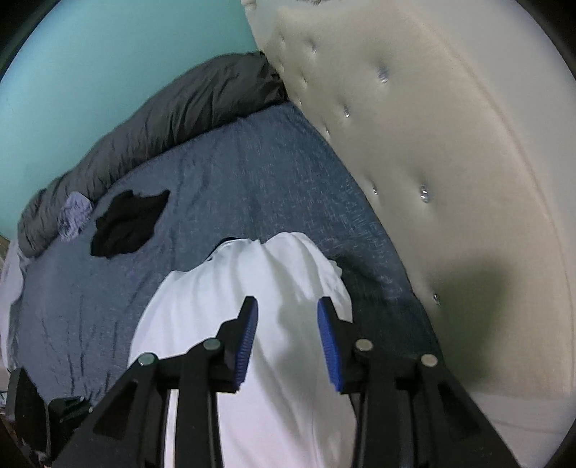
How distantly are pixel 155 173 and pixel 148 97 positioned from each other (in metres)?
0.519

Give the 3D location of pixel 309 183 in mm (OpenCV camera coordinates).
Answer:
(42, -125, 428)

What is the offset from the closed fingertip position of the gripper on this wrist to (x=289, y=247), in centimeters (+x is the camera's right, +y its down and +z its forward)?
(0.0, -3.5, 5.5)

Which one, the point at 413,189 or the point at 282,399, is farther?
the point at 413,189

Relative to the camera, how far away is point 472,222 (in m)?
0.145

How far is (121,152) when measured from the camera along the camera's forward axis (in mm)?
612

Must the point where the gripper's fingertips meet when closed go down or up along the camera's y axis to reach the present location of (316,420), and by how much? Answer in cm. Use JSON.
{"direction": "down", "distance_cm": 6.1}

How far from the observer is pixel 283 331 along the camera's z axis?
5.17 inches

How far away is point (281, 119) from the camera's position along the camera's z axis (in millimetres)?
562

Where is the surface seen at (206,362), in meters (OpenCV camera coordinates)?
(-0.027, 0.038, 0.062)

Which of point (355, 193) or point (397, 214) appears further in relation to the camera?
point (355, 193)

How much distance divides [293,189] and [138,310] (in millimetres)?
449

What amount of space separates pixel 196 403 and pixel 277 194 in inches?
16.72

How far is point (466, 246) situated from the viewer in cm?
16.2

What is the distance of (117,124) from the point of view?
759 mm

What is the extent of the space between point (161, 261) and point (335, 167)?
444mm

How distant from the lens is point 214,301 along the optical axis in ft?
0.559

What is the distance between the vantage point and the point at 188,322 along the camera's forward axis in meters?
0.171

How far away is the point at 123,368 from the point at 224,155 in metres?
0.625

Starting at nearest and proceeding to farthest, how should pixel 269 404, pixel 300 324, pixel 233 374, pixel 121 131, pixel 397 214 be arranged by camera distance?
1. pixel 233 374
2. pixel 269 404
3. pixel 300 324
4. pixel 397 214
5. pixel 121 131

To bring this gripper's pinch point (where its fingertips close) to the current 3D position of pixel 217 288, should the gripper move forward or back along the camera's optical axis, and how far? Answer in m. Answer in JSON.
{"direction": "forward", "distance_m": 0.048}

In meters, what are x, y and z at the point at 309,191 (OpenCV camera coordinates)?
(0.040, -0.106, 0.419)

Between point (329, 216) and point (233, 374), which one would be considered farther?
point (329, 216)

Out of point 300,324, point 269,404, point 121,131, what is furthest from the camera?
point 121,131

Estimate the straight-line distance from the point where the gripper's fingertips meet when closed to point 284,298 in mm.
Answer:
19

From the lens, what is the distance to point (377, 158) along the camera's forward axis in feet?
0.916

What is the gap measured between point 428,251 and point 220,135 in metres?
0.676
